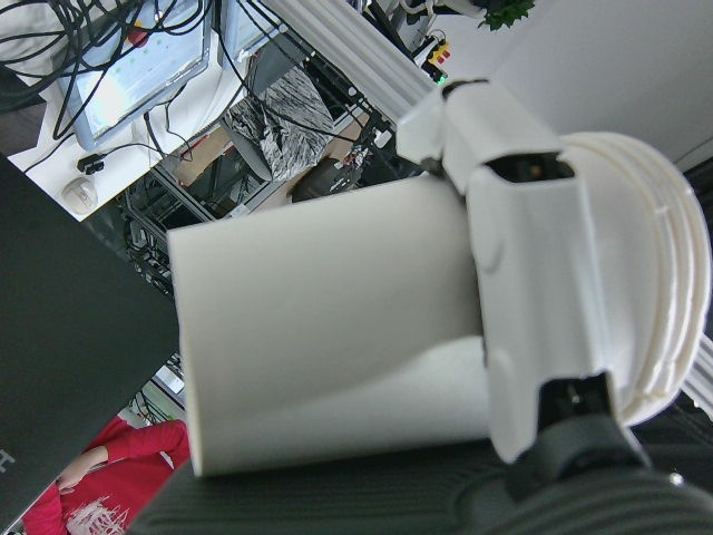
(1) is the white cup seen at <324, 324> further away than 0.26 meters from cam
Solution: no
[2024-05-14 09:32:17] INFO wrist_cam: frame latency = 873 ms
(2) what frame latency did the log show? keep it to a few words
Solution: 873 ms
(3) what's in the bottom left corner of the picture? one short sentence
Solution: it's a person wearing a red top.
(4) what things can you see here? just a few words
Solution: white cup, gripper, black cables, person, green plant
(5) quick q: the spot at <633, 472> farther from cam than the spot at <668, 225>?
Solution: no
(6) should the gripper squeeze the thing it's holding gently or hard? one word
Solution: gently
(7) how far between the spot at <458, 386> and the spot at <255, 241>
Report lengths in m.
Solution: 0.056
